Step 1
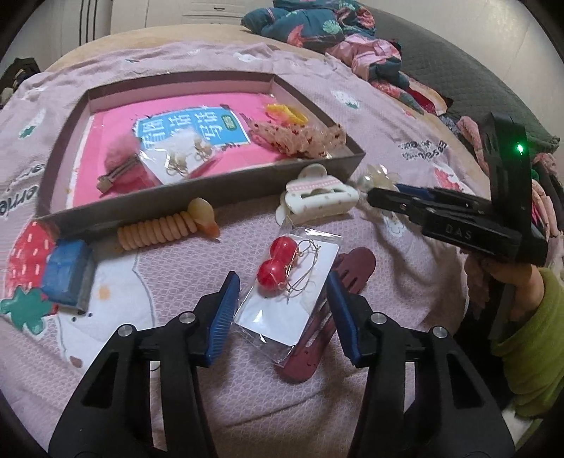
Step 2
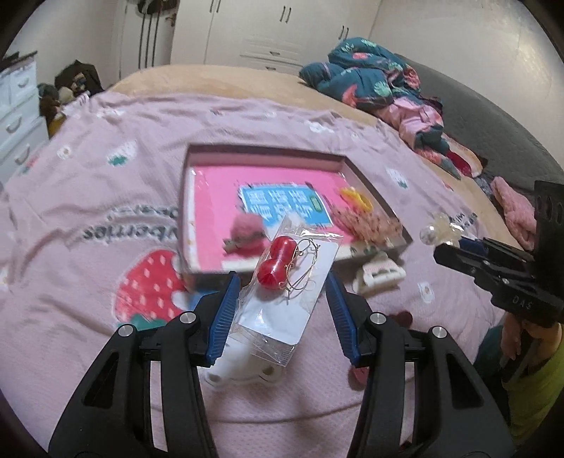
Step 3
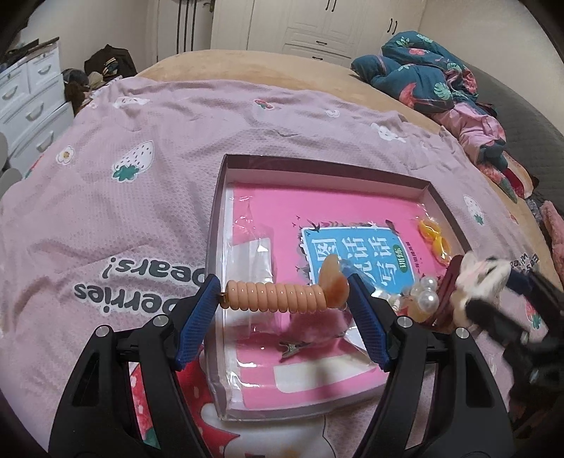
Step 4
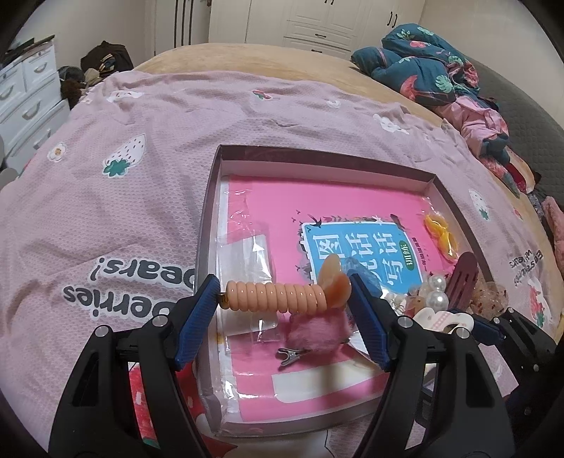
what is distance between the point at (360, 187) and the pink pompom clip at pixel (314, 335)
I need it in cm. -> 19.2 cm
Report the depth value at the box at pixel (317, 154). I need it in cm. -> 22.2 cm
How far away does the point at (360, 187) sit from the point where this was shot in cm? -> 25.2 cm
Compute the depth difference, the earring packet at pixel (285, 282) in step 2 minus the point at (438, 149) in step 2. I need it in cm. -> -72.1 cm
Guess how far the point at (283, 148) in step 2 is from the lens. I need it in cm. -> 36.5 cm
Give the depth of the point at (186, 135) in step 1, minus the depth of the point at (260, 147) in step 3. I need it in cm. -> -10.4 cm
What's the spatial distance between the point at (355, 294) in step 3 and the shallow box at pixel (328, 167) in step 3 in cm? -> 17.8 cm
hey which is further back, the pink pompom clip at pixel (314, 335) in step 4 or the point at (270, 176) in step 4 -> the point at (270, 176) in step 4
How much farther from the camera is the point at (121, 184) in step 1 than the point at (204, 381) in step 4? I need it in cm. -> 5.6 cm
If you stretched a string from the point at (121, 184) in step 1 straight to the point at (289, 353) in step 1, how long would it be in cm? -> 17.6 cm
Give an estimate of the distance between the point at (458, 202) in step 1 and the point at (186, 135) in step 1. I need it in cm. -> 27.0 cm
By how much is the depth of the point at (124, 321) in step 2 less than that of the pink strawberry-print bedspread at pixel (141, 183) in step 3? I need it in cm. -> 5.9 cm
